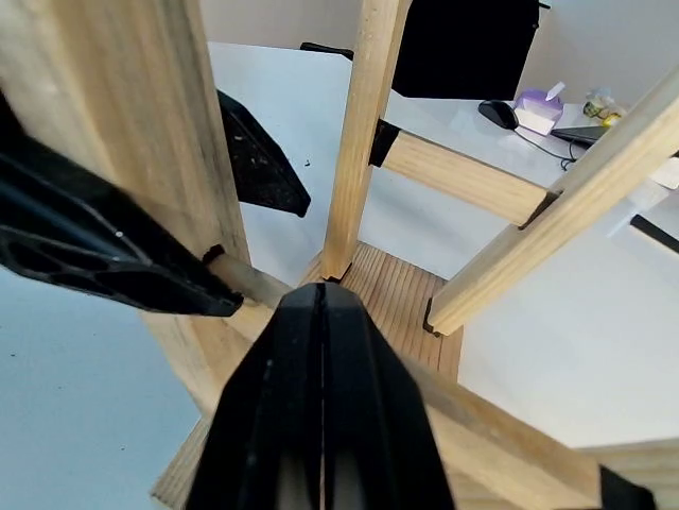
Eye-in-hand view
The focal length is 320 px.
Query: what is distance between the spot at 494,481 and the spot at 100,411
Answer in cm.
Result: around 20.0 centimeters
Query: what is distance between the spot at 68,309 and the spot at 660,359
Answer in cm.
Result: around 51.9 centimeters
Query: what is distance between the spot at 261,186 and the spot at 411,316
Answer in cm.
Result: around 18.7 centimeters
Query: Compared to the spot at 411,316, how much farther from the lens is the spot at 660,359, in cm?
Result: around 4.4 centimeters
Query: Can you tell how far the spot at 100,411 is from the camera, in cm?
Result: around 18.2 centimeters
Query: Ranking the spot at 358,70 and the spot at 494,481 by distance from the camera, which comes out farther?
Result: the spot at 358,70
